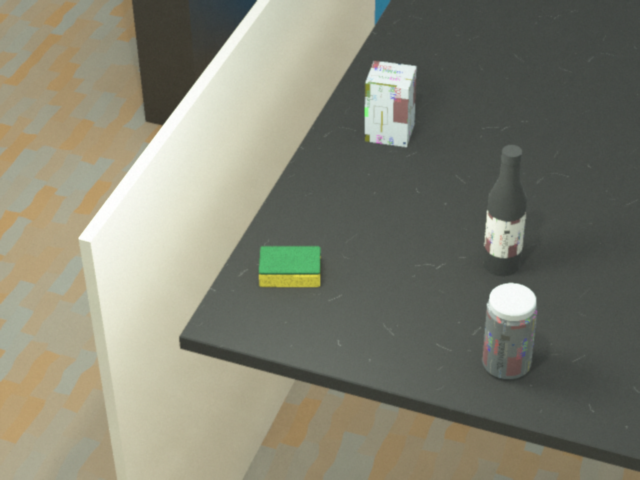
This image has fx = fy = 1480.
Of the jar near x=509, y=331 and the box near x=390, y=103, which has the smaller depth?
The jar.
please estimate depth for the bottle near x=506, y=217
Approx. 2.29 m.
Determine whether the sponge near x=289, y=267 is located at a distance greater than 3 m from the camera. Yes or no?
No.
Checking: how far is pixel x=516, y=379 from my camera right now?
Approx. 2.20 m.
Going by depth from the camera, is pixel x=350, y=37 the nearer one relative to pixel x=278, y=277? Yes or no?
No.
